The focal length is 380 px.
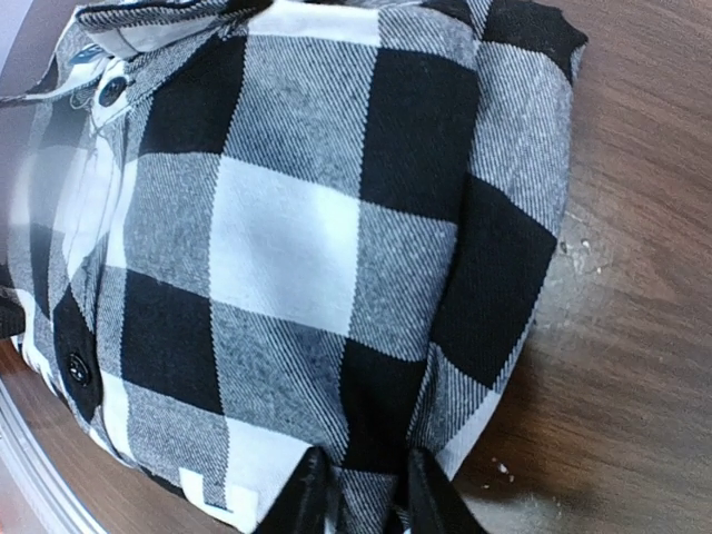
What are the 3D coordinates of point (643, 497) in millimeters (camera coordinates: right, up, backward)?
(92, -76, -83)

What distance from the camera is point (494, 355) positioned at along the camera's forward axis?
3.27 inches

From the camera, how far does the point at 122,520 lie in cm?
16.9

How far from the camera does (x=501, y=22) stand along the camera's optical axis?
8.3 cm

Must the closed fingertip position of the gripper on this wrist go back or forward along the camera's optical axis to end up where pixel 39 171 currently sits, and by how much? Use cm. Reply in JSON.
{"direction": "forward", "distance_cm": 3.2}

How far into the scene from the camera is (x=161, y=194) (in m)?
0.09

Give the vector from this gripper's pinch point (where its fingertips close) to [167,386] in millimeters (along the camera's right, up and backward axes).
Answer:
(-56, 20, -1)

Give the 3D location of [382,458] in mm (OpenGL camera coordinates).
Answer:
(5, -46, -82)

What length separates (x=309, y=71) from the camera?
0.08 metres

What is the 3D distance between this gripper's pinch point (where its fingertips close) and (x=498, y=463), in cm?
4.3

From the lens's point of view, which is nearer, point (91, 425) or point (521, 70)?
point (521, 70)

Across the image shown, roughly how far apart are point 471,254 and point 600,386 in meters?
0.06

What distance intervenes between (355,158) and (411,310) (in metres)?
0.04

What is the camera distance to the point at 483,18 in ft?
0.28

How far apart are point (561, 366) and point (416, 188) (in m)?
0.07

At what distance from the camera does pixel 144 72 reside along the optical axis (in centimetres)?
9.8

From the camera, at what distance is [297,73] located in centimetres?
8.2

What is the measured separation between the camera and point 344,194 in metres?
0.08

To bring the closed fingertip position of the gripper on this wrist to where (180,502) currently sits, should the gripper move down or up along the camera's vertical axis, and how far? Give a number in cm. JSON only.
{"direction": "down", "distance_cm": 6.3}

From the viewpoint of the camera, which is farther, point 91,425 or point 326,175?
point 91,425

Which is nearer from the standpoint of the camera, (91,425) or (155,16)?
(155,16)

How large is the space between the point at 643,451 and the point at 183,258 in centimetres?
14.6

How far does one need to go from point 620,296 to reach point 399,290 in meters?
0.07

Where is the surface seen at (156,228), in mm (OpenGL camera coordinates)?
(-56, 10, -92)

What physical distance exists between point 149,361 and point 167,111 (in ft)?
0.24
